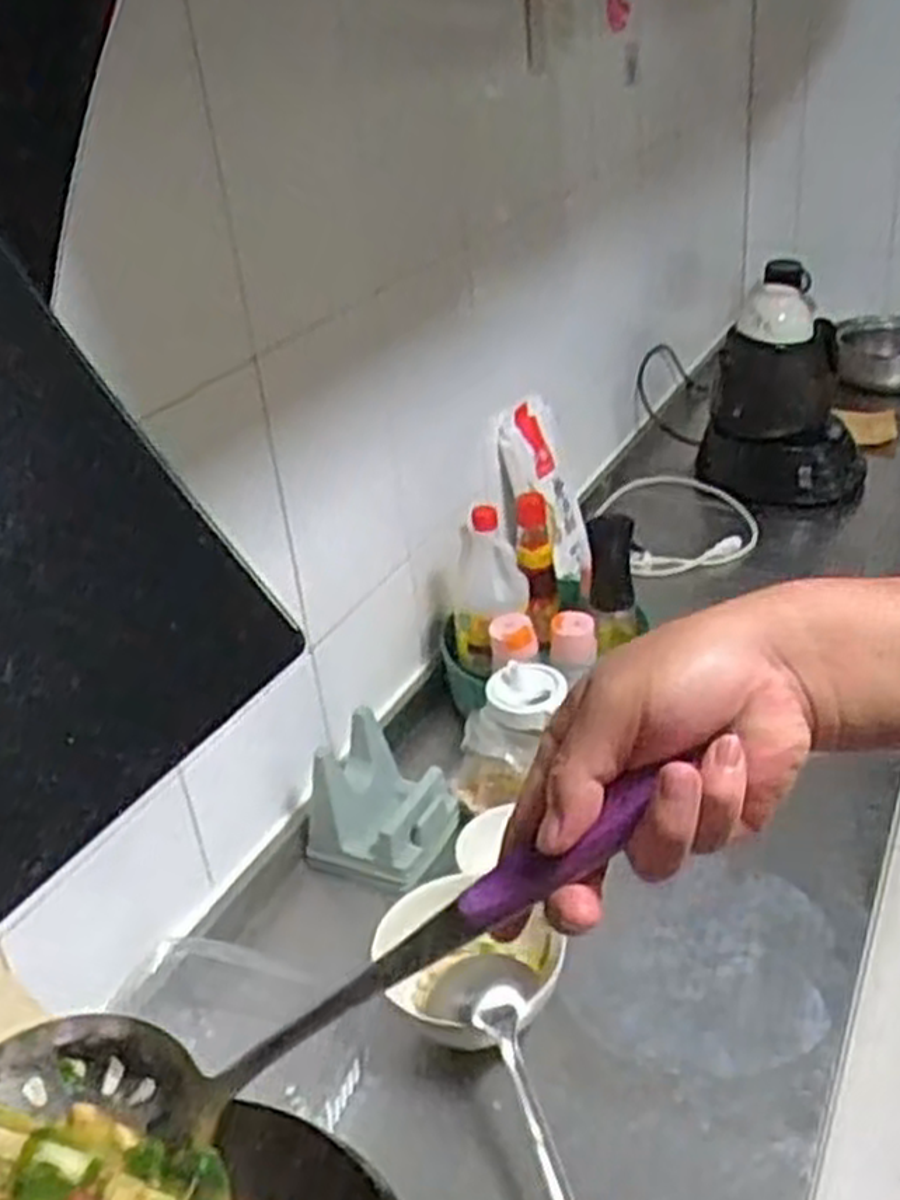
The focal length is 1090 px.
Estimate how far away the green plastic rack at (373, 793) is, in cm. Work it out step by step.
Edges: (313, 759), (434, 863)
Actual span ~ 15.6 cm
Span in pixels = sqrt((434 - 313)**2 + (863 - 759)**2) = 160 px
Distance from the camera = focal length * actual span / span in pixels = 1090 * 15.6 / 160 = 106.3 cm
